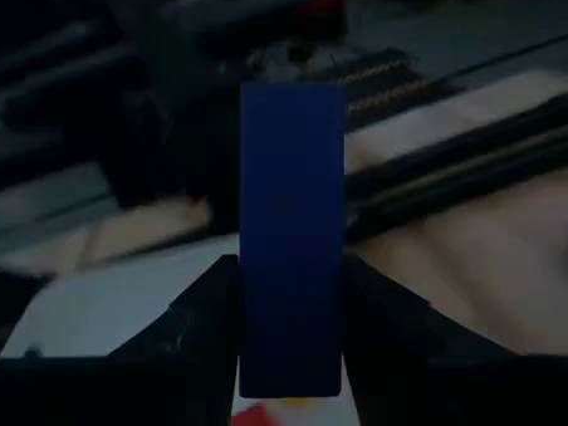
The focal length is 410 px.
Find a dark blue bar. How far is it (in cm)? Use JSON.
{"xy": [292, 225], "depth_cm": 8.9}
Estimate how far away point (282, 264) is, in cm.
8.9
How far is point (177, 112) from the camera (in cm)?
26.6
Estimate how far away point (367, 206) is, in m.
0.350
